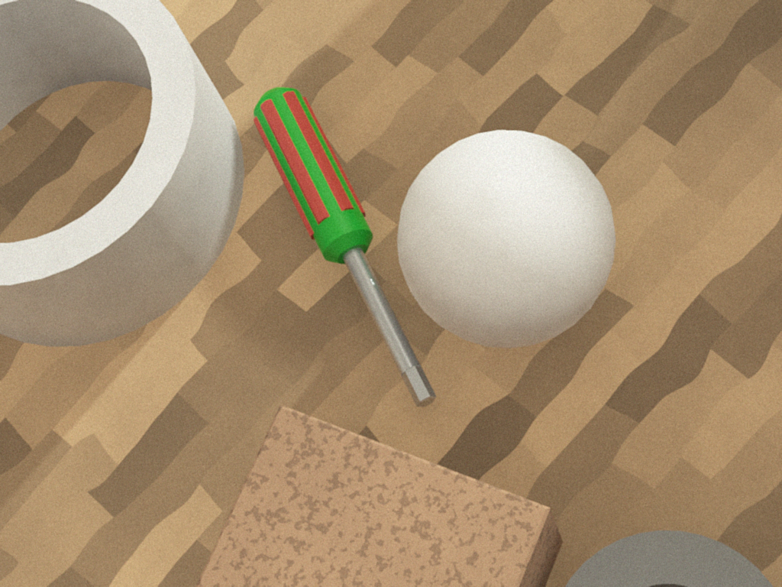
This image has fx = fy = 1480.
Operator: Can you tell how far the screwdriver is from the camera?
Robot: 41.4 cm
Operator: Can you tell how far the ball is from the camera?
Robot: 35.9 cm
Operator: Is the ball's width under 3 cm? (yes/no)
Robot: no
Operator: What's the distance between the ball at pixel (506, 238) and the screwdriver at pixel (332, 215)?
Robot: 7.1 cm
